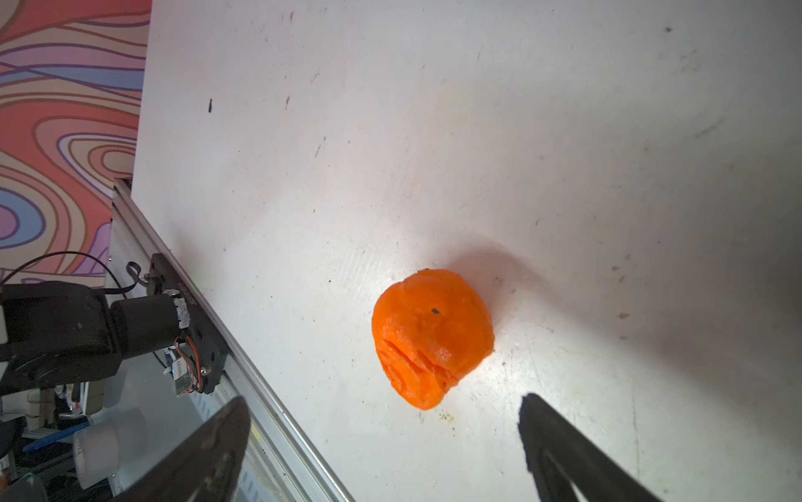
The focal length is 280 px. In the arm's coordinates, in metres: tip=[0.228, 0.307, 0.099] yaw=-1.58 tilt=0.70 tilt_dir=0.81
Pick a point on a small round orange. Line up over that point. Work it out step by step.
Small round orange: at (432, 325)
Going straight down, the gripper lands at: (432, 370)
Offset right in the picture ~ 0.000 m
Offset up in the picture ~ 0.019 m
Picture right, in the arm's axes = (cos(yaw), sin(yaw)) = (cos(-1.58), sin(-1.58)) = (-0.009, -1.000)
Picture up, in the arm's axes = (-sin(yaw), cos(yaw)) = (1.000, -0.009)
Move = offset right * picture right + offset up * picture up = 0.000 * (-0.009, -1.000) + 0.019 * (1.000, -0.009) = (0.019, 0.000) m
Target = tip + move = (0.228, 0.307) + (0.019, 0.000) = (0.247, 0.307) m
Distance to move = sqrt(0.019**2 + 0.000**2) = 0.019 m
Lined up before the move (within 0.02 m)? 0.019 < 0.02, so yes
